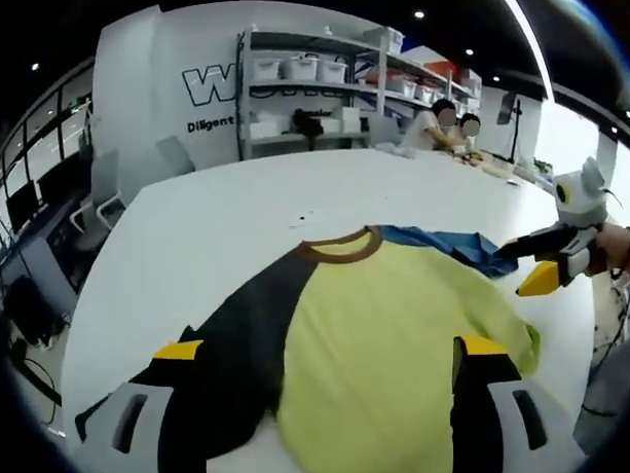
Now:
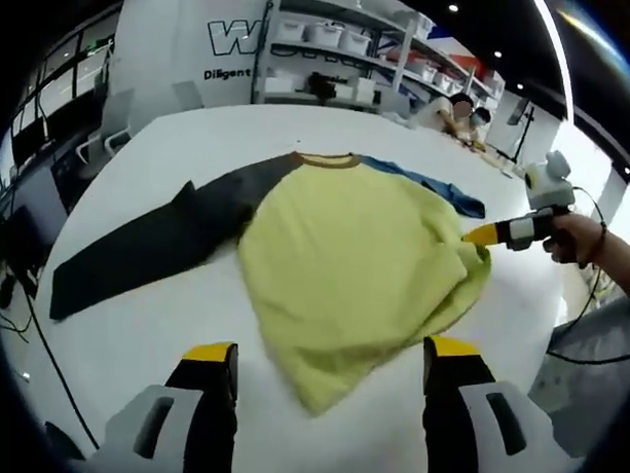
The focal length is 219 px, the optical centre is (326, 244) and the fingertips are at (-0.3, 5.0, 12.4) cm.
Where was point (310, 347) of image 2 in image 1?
out of view
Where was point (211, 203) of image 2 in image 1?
[224, 356]
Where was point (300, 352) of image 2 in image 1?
out of view
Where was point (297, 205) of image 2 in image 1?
[324, 338]
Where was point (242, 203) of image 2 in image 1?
[262, 356]
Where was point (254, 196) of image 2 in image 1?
[274, 341]
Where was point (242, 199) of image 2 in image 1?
[261, 350]
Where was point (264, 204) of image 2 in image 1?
[288, 348]
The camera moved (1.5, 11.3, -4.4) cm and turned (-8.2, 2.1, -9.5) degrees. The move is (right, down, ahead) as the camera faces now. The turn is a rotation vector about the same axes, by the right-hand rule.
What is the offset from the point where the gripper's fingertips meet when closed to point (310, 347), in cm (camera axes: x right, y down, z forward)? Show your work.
In image 1: out of view, so can't triangulate
Depth by eye ≈ 14.3 cm
Right of the camera ≈ -1.1 cm
Down from the camera ≈ 7.3 cm
From the fingertips = (right, down, depth) - fingertips = (-1.1, 7.3, 14.3) - (-0.3, 5.0, 12.4) = (-0.8, 2.3, 1.9) cm
Is that point where the fingertips would close? no
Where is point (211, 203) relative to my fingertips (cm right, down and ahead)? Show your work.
In image 1: (224, 356)
Lens distortion: too large to triangulate
Depth by eye ≈ 22.8 cm
Right of the camera ≈ -13.6 cm
Down from the camera ≈ -4.8 cm
From the fingertips = (right, down, depth) - fingertips = (-13.6, -4.8, 22.8) - (-0.3, 5.0, 12.4) = (-13.3, -9.8, 10.4) cm
Is that point where the fingertips would close? no
